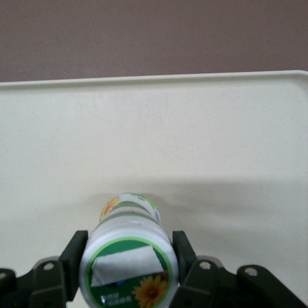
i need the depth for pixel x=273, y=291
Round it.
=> about 9 cm
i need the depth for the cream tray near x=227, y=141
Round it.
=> about 24 cm
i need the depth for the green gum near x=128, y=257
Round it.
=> about 12 cm
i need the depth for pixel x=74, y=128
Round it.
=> about 24 cm
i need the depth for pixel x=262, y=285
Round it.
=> about 9 cm
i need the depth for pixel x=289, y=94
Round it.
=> about 23 cm
